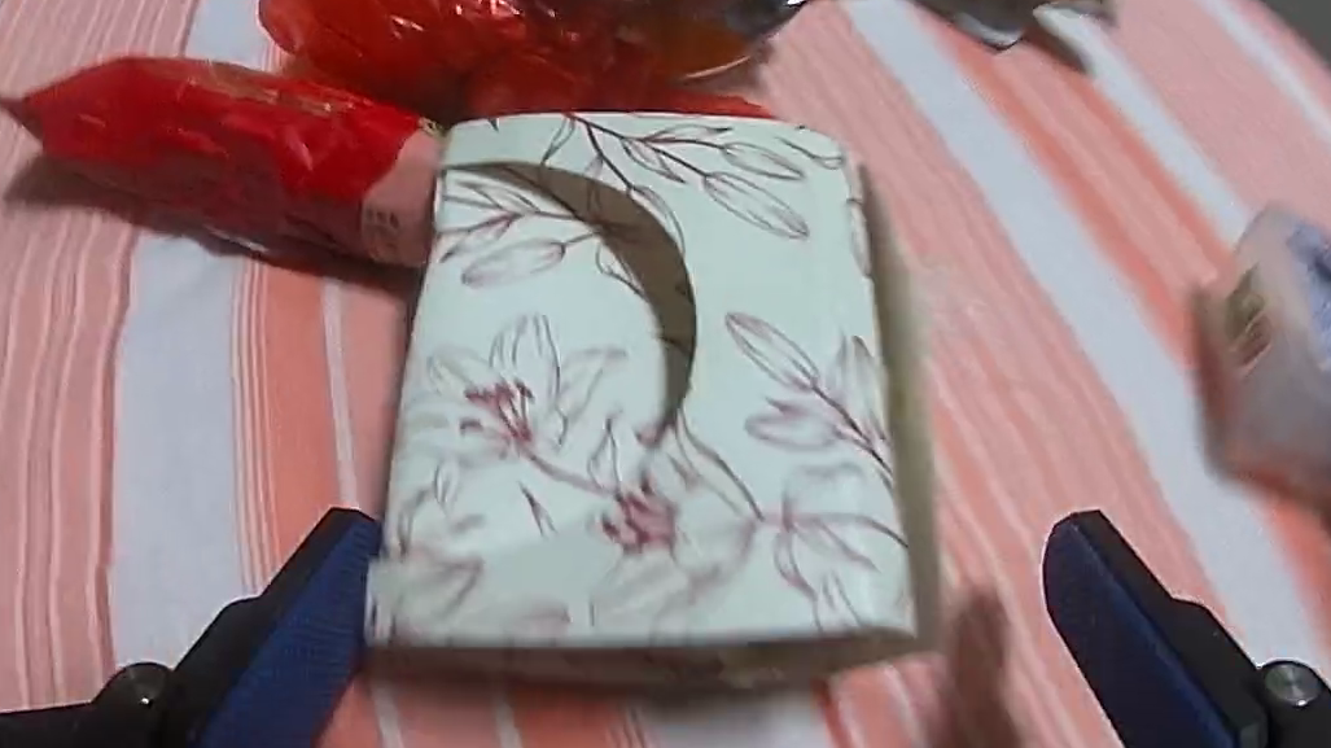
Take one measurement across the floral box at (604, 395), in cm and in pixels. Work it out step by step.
Actual size ≈ 6.9 cm
Edges: (403, 393), (915, 399)
Size in the image = √((915 - 403)² + (399 - 393)²) = 512 px
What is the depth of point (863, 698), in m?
0.105
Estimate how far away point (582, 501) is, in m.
0.092
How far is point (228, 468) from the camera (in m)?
0.107
